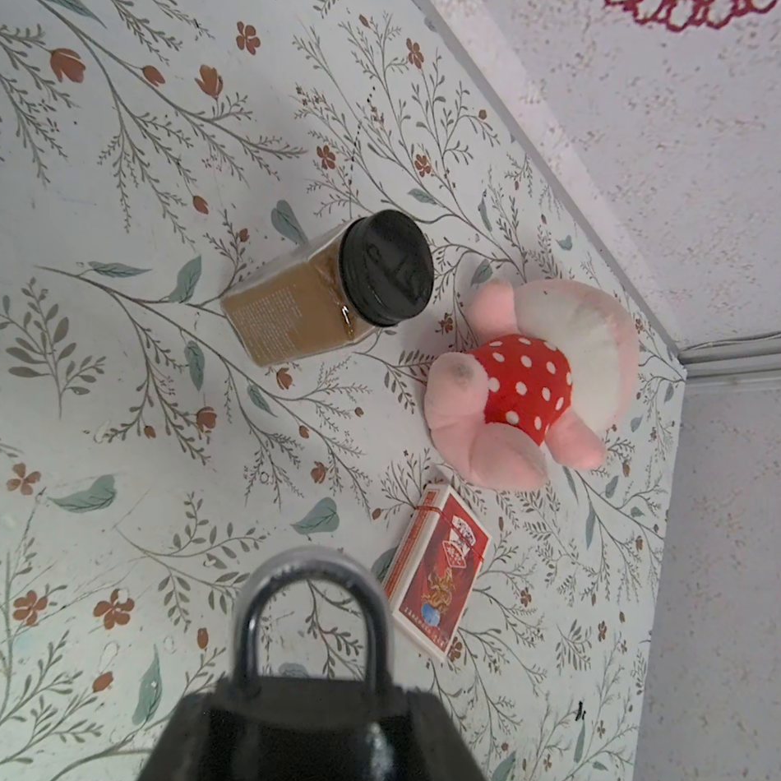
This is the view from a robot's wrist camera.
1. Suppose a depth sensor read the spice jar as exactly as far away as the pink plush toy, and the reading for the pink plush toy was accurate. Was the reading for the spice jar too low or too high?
Too high.
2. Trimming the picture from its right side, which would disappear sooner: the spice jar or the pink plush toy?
The pink plush toy.
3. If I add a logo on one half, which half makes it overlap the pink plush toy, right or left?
Right.
